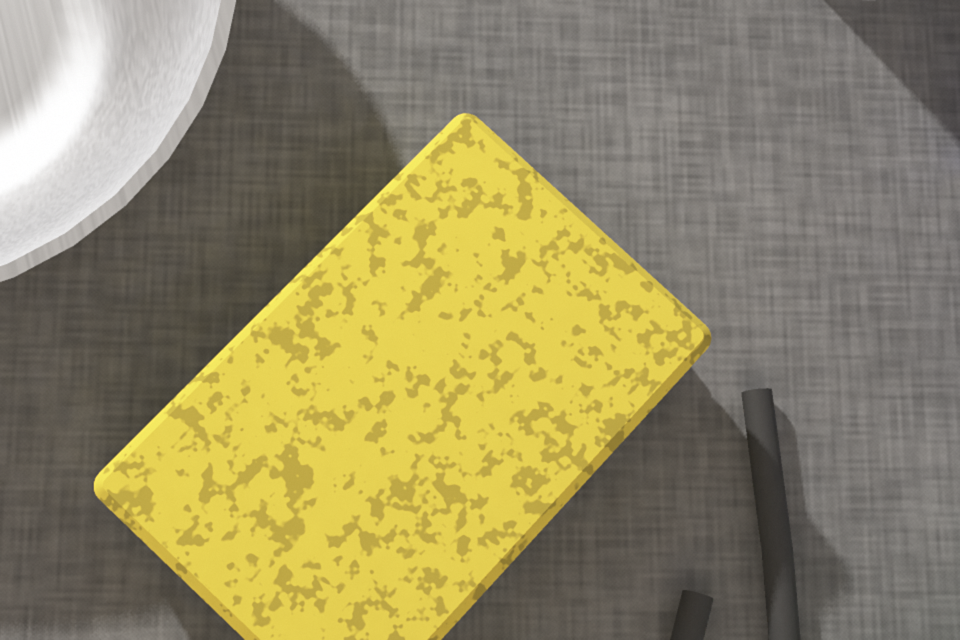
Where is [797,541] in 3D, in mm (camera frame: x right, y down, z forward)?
(68, 47, 362)

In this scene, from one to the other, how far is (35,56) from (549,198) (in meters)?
0.12

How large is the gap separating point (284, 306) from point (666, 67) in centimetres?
10.9

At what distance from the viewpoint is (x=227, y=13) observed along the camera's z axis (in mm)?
338

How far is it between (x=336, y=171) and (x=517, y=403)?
7.3 centimetres

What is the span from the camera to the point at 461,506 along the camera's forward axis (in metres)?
0.33

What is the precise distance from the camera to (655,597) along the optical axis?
357 millimetres

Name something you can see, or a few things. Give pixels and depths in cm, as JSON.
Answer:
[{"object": "sponge", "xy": [406, 406], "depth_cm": 33.1}]

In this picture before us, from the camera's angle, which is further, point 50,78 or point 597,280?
point 50,78

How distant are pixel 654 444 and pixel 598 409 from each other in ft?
0.11

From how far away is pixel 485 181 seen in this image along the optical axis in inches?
13.46

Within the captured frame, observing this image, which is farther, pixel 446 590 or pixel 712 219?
pixel 712 219

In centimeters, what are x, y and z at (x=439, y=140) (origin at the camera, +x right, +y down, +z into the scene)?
(-0.8, -3.6, 34.4)

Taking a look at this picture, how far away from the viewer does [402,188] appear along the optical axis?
0.34m

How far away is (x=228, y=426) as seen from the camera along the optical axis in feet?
1.07

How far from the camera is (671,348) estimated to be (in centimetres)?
33.8

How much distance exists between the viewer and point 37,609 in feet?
1.14
